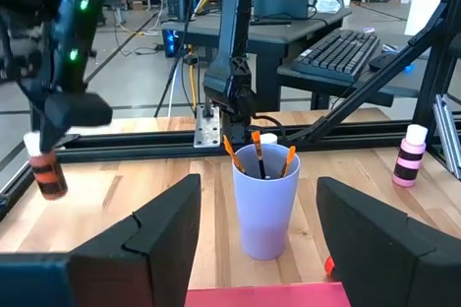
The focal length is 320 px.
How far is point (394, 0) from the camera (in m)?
4.914
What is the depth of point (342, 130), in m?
0.648
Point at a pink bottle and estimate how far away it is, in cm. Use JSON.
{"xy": [412, 144], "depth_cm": 48.1}
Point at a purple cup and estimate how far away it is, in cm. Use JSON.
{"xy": [263, 197], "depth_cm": 34.4}
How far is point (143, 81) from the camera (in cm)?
341.3
